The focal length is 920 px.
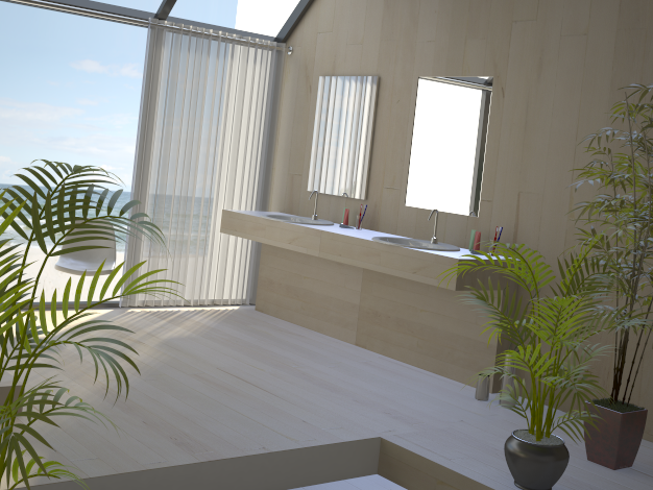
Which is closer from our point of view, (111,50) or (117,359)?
(117,359)

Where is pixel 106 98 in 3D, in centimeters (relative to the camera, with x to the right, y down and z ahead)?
(-397, -264, 1645)

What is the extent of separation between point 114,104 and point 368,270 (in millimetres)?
11387

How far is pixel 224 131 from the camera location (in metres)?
6.92

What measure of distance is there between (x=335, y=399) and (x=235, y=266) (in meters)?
2.51

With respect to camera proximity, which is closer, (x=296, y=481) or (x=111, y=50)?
(x=296, y=481)

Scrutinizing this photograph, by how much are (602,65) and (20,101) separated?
12924 millimetres

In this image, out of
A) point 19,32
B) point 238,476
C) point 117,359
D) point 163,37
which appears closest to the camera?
point 238,476

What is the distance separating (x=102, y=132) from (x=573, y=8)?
41.3ft

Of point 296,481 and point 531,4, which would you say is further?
point 531,4

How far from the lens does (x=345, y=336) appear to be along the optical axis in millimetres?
6418

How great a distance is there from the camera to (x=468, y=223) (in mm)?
5743

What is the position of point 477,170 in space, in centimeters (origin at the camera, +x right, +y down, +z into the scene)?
(93, -46, 570)

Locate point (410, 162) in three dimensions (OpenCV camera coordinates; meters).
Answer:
(0.56, -0.55, 6.15)

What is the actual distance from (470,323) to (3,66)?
492 inches

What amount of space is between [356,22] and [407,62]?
0.65 metres

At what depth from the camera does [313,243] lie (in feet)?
19.9

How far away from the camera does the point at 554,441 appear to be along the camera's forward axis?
12.6 feet

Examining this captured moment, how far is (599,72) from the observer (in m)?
5.02

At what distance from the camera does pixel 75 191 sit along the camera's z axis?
2593mm

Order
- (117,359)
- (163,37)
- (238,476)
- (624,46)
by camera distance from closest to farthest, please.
(238,476), (624,46), (117,359), (163,37)

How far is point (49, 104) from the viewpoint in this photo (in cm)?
1607

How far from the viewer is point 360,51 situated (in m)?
6.56
